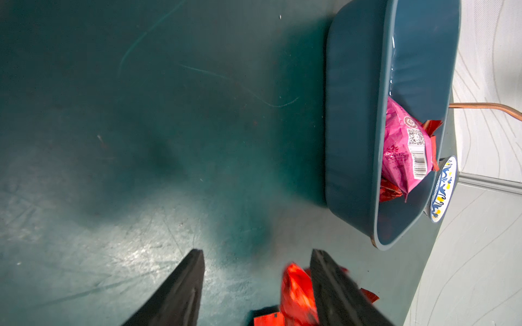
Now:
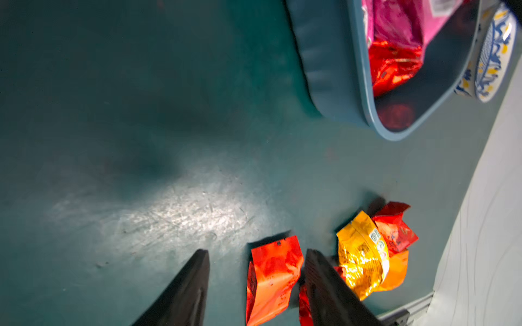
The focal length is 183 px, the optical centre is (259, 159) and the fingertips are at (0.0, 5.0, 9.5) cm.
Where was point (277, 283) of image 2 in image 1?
out of view
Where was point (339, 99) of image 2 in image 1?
[353, 208]
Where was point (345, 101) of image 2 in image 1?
[357, 212]
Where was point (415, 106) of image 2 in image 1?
[395, 222]
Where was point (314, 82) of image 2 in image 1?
[333, 182]
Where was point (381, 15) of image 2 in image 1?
[384, 164]
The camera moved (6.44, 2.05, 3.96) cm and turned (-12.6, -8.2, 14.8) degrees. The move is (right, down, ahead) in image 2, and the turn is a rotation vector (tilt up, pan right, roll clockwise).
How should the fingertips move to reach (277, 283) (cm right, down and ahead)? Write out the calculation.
In image 1: out of view, so can't triangulate
Depth ≈ 17.3 cm
Right of the camera ≈ 1.8 cm
Down from the camera ≈ 11.0 cm
From the fingertips = (right, down, depth) - fingertips = (1.8, 11.0, 17.3) - (0.0, 5.0, 9.5) = (1.8, 6.0, 7.8) cm
Would the fingertips close on that exact spot? no
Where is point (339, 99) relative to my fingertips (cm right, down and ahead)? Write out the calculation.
In image 1: (353, 208)
Lens distortion: small
With the camera's turn undone = (353, 208) rotated by (12.6, 8.2, -14.8) degrees = (392, 139)
Disparity in x = 392 - 339 = 53 px
Pixels from centre = 392 - 259 = 133 px
Depth = (focal length · move right - pixels from centre · move ahead) / disparity = (183 · 6.44 - 133 · 3.96) / 53 = (1178.52 - 526.68) / 53 = 651.84 / 53 = 12.3 cm
Right of the camera ≈ 5.5 cm
Down from the camera ≈ -3.8 cm
From the fingertips = (right, down, depth) - fingertips = (5.5, -3.8, 12.3) - (0.0, 5.0, 9.5) = (5.5, -8.8, 2.8) cm
Would the fingertips close on that exact spot? no
